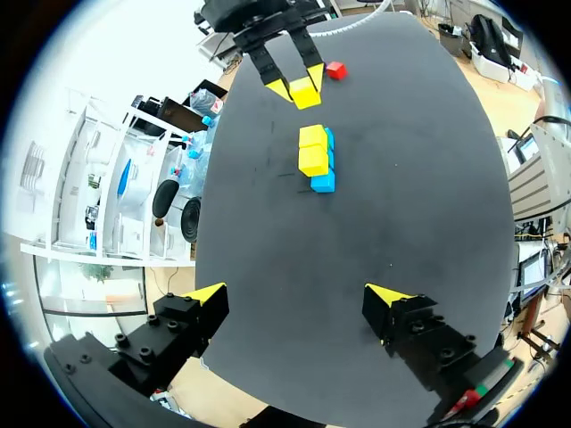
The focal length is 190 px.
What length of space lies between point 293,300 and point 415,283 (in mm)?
201

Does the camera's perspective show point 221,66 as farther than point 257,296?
Yes

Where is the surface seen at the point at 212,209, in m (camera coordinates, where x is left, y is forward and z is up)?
(0.200, 0.431, 0.019)

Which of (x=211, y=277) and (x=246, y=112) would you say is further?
(x=246, y=112)

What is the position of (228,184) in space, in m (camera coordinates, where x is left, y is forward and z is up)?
(0.153, 0.417, 0.079)

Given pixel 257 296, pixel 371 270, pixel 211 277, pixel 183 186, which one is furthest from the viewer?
pixel 183 186

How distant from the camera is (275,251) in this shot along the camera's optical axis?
332 mm

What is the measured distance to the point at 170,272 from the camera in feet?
5.91

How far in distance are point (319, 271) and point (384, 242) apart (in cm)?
11.1

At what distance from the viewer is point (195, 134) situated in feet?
4.12

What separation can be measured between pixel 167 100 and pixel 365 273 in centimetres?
201.9

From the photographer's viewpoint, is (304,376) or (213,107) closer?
(304,376)

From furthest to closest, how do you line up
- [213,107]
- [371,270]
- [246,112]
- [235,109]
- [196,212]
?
[213,107] > [196,212] > [235,109] > [246,112] > [371,270]

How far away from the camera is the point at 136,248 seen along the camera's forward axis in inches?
39.84

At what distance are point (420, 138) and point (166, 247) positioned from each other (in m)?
1.64

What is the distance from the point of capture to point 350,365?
9.18 inches

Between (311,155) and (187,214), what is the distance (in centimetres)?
119.1

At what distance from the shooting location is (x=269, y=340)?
0.31 m

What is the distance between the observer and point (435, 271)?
0.20 meters

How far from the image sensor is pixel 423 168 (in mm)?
233

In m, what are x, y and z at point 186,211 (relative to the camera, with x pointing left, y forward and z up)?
(0.740, 1.145, 0.042)

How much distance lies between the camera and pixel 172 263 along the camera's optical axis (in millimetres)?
1288

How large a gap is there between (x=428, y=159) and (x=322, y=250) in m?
0.23
